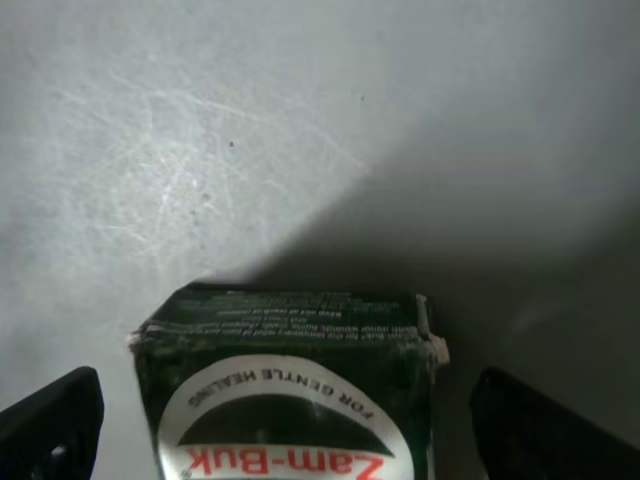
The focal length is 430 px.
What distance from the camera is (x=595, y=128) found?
85 millimetres

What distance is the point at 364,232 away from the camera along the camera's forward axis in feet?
0.317

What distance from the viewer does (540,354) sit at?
3.92 inches

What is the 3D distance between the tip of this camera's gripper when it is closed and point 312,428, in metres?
0.012

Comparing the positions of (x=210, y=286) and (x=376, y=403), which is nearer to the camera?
(x=376, y=403)

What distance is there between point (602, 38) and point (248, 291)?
0.281 ft

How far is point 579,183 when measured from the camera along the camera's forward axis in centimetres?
8.8

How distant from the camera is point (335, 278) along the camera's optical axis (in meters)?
0.101

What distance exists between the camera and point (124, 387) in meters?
0.118

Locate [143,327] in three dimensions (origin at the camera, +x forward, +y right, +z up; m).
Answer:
(0.090, -0.038, -0.019)

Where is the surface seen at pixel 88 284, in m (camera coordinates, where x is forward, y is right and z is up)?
(0.110, -0.062, -0.012)

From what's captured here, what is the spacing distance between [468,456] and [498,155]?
73 millimetres

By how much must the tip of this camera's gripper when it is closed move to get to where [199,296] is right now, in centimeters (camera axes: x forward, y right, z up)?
(0.7, -2.0, 2.0)

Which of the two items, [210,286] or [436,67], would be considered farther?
[210,286]

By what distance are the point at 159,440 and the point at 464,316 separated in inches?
2.85

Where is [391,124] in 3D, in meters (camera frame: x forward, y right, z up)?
(0.089, 0.014, 0.023)

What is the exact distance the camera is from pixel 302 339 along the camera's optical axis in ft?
0.275

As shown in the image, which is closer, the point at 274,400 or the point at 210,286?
the point at 274,400

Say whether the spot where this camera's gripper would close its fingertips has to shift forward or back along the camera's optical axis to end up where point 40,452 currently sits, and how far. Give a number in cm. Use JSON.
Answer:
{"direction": "back", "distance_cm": 2.5}

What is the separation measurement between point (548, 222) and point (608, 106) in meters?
0.023

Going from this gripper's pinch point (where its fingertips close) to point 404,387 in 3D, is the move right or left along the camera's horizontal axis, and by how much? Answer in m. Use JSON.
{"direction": "right", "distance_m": 0.025}

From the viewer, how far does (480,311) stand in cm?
9.8

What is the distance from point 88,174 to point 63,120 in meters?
0.014

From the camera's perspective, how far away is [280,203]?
0.318 ft
